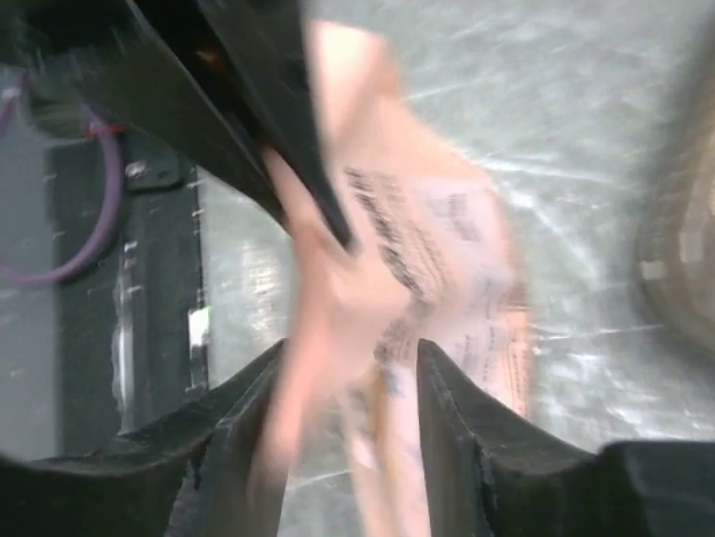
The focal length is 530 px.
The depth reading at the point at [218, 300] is 16.8 inches.
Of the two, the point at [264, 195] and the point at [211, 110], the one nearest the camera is the point at [211, 110].
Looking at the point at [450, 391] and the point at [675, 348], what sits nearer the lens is the point at [450, 391].
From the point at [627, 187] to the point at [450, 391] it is 15.5 inches.
